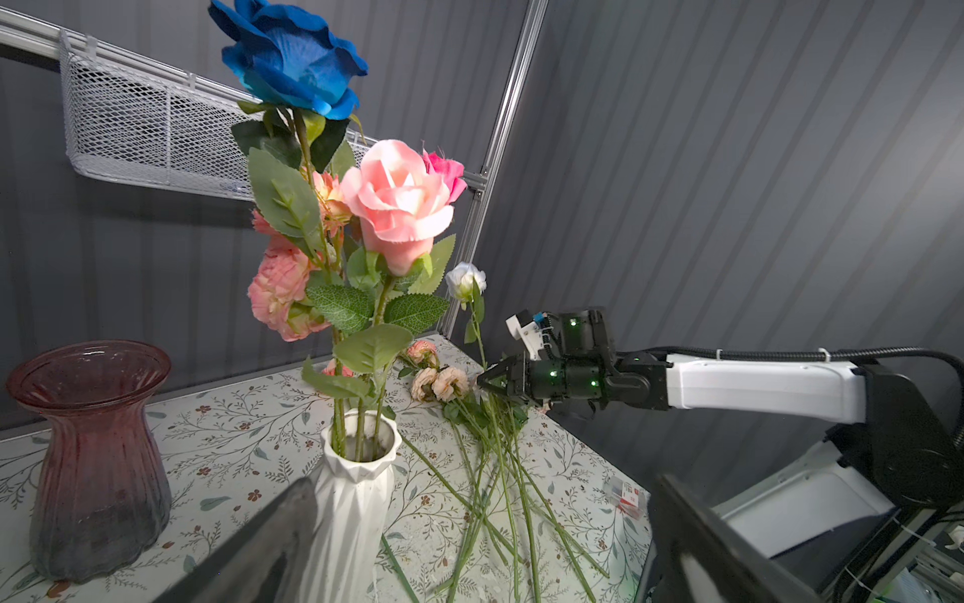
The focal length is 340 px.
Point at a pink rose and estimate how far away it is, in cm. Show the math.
Position in the image: (399, 197)
Edge pixels: (358, 168), (433, 238)
Size in pixels = √((433 − 358)² + (238 − 168)²) = 103 px
True size ≈ 5.0 cm
Depth = focal length × true size / size in pixels = 340 × 5.0 / 103 = 16.5 cm
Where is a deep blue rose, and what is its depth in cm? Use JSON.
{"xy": [289, 59], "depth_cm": 18.1}
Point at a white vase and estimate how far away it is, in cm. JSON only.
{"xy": [353, 488], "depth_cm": 29.3}
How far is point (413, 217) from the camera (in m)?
0.163
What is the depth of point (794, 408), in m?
0.367
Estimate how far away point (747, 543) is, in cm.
6.8
